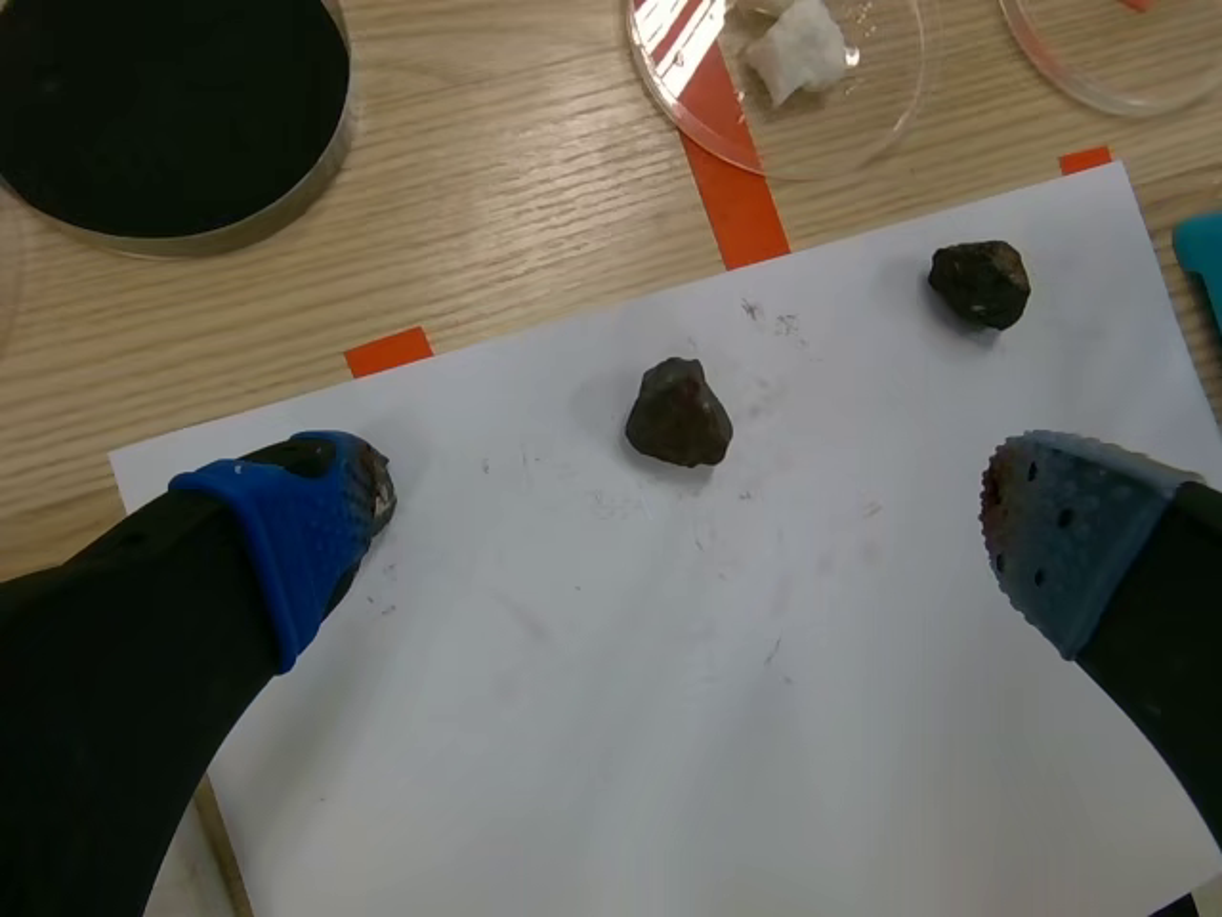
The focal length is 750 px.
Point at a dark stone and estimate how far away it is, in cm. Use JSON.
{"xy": [678, 415], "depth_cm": 17.9}
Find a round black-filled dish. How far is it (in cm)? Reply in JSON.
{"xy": [163, 96], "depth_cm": 17.7}
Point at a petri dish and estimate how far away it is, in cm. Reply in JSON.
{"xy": [869, 115], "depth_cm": 21.8}
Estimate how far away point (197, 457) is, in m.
0.175
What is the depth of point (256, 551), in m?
0.086
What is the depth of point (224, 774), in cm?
16.9
